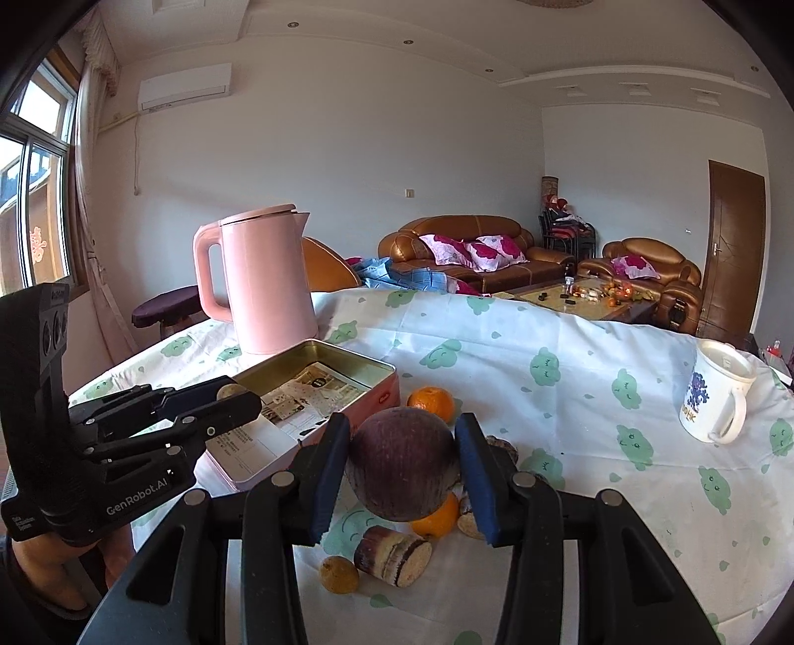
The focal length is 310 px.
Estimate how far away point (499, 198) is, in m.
3.442
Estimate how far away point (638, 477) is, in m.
0.196
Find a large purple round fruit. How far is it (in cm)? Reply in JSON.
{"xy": [403, 469], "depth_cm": 10.1}
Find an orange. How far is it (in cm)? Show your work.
Position in the image: (434, 399)
Edge pixels: (413, 391), (454, 410)
Size in pixels = √((454 − 413)² + (410 − 391)²) = 45 px
Real size ≈ 4.5 cm
Depth = focal length × real size / size in pixels = 310 × 4.5 / 45 = 31.0 cm
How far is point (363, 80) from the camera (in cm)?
210.0
